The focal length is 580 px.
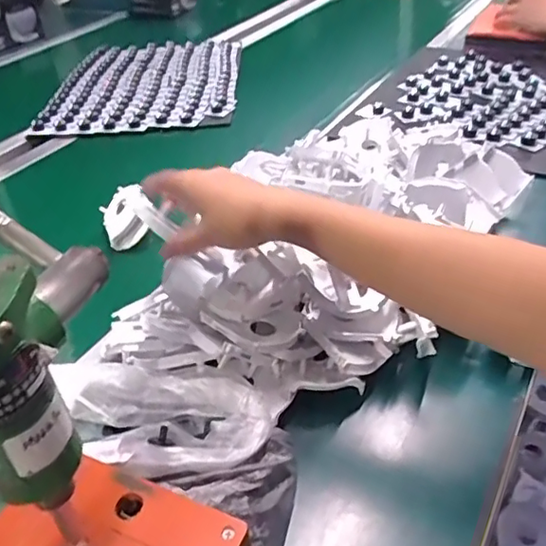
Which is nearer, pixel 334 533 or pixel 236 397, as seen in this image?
pixel 334 533

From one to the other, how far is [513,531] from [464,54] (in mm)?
834

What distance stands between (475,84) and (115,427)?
811mm

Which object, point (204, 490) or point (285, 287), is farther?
point (285, 287)

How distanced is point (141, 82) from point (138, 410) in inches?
31.09

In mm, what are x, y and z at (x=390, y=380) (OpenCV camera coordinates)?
(109, 100, 536)

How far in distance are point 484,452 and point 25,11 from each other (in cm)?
137.7

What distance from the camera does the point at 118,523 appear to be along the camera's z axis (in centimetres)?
35.5

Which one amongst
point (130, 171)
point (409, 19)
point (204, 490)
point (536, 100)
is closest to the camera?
point (204, 490)

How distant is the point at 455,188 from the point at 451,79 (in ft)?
1.589

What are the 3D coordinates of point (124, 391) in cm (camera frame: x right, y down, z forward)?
(-12.5, 10.0, 48.5)

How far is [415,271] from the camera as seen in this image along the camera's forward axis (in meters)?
0.394

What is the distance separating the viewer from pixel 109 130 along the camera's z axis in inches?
37.69

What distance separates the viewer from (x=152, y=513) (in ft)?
1.178

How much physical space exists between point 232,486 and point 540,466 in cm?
46.7

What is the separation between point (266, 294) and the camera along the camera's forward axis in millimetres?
526

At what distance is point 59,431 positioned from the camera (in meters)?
0.255

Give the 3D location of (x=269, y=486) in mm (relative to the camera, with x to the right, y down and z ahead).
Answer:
(-2, 154, 415)

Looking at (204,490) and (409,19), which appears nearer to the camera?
(204,490)

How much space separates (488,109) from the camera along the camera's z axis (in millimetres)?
868

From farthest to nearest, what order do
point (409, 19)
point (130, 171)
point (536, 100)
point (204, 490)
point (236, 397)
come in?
point (409, 19), point (130, 171), point (536, 100), point (236, 397), point (204, 490)

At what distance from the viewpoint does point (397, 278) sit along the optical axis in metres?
0.401

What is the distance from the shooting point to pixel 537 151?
0.813 m
